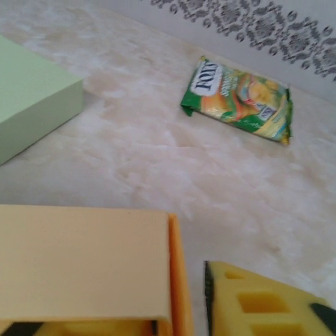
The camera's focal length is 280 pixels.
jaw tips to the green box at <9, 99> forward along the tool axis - 0.156 metres
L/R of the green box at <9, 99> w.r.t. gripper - Left
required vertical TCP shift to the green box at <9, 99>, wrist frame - 0.029 metres up
